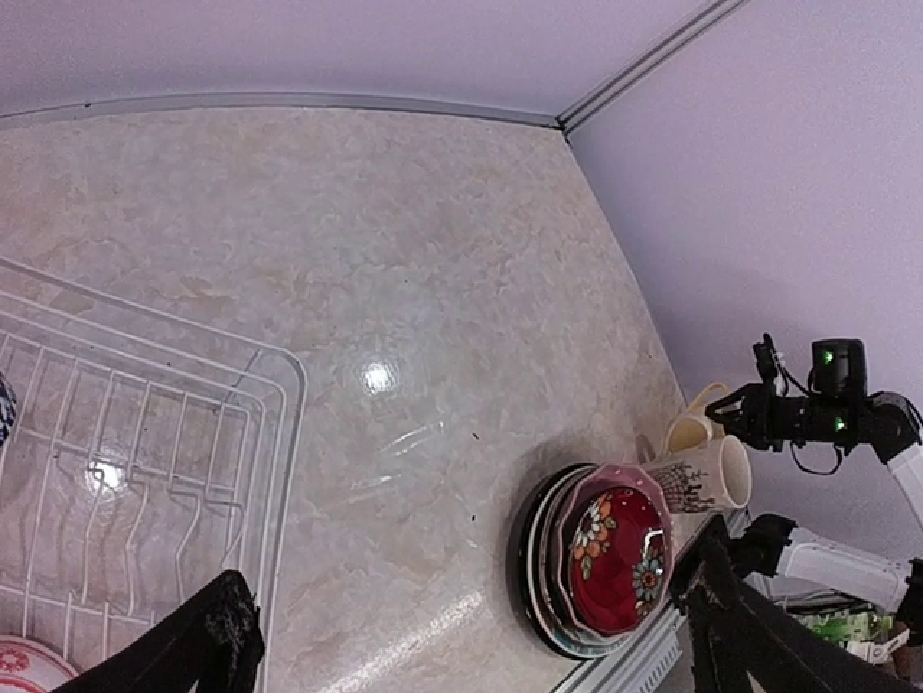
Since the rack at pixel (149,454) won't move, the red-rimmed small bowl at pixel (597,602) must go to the left in the image to meet it.
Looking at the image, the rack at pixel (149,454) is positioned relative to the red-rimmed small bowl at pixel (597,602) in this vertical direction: up.
